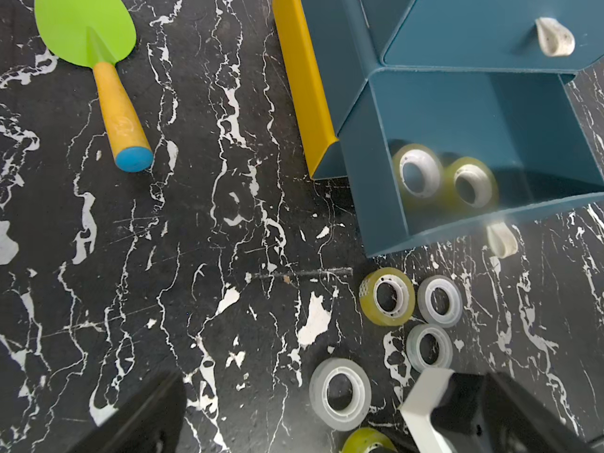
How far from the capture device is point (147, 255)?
262 millimetres

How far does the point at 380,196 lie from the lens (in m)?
0.189

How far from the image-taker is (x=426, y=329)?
282 millimetres

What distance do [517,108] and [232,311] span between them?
304 mm

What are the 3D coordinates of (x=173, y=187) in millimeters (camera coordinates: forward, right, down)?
(281, -107, -32)

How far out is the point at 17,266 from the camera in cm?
24.4

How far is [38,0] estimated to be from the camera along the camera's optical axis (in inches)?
11.31

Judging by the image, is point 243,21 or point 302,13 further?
point 243,21

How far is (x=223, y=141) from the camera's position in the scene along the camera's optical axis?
0.302m

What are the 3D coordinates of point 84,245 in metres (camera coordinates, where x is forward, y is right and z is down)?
(0.256, -0.159, 0.012)

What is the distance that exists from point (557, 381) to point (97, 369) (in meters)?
0.416

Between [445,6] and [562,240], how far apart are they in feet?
1.185

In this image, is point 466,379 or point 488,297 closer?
point 466,379

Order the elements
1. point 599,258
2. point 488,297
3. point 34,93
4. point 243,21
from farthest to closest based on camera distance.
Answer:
point 599,258
point 243,21
point 488,297
point 34,93

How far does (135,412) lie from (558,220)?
1.550 feet

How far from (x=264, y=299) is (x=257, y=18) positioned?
28.4cm

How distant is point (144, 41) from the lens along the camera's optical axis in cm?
31.3

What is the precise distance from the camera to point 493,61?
19.0 centimetres

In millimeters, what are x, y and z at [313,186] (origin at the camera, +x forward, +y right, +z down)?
(310, 12, -37)

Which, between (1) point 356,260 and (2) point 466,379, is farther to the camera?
(1) point 356,260

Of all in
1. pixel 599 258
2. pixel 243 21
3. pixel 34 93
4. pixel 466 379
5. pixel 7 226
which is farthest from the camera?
pixel 599 258

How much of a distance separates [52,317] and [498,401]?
0.272m

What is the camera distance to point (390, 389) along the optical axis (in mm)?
275
